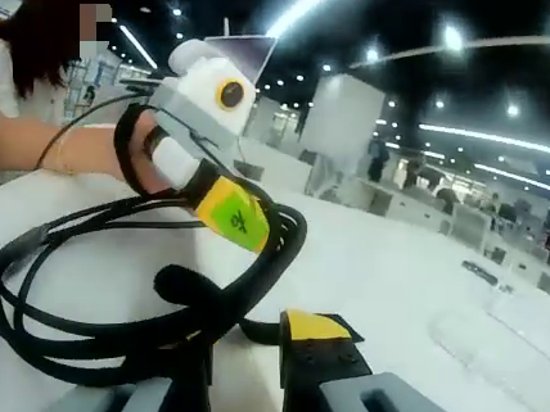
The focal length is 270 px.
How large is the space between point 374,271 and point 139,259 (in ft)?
0.869

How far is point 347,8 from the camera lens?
263.3 cm

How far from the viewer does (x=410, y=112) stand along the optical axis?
14.746ft

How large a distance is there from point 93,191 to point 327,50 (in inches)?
181.70

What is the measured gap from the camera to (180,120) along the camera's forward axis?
192 millimetres

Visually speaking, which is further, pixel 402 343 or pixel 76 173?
pixel 76 173

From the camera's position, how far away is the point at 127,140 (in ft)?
0.696

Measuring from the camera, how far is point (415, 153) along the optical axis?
4.607m

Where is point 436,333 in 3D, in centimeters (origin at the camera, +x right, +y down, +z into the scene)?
(14.9, 12.0, 19.9)

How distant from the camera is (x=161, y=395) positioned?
4.8 cm

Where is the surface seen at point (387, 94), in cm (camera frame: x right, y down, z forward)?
(218.8, -207.4, 458.2)

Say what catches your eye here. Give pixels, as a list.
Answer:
- desk (395,257)

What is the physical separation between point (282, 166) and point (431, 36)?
2.577 m

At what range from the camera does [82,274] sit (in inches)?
5.12

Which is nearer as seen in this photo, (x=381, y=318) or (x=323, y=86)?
(x=381, y=318)

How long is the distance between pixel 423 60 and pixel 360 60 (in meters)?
1.063

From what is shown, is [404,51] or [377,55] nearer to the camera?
[404,51]

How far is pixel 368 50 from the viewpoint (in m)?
3.458
